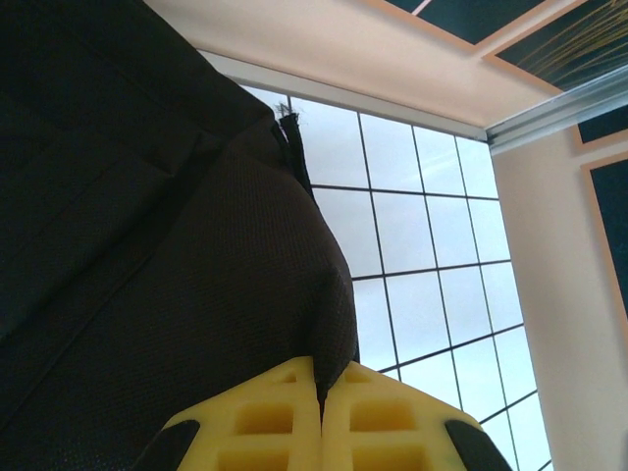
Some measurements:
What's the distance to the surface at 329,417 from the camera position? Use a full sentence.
In camera coordinates, the surface at 329,417 has a depth of 6.5 cm.

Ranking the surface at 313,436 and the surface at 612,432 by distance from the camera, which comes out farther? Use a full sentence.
Of the surface at 313,436 and the surface at 612,432, the more distant from the viewpoint is the surface at 612,432.

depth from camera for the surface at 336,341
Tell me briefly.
The scene depth at the surface at 336,341 is 8.2 cm.

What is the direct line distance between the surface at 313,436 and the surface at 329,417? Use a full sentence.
The estimated distance from the surface at 329,417 to the surface at 313,436 is 0.5 cm.

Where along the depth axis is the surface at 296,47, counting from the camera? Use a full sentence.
The camera's distance to the surface at 296,47 comes out to 38.4 cm.

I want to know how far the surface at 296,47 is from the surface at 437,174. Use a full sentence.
Taking depth into account, the surface at 296,47 and the surface at 437,174 are 26.4 cm apart.

